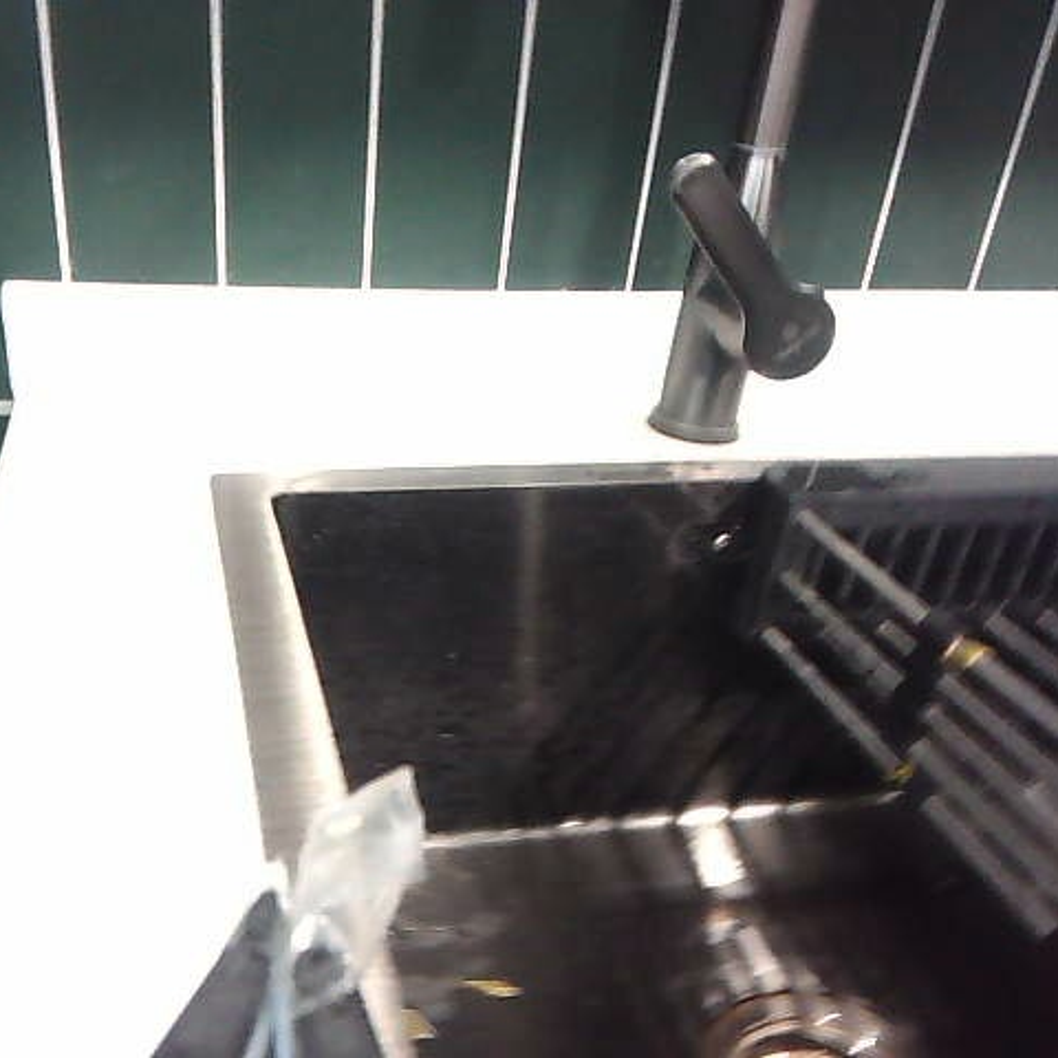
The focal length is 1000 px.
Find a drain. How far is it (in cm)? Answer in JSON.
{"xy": [785, 1023], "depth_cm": 45.6}
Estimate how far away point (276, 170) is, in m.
0.50
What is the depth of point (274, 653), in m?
0.32
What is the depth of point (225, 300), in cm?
52.1
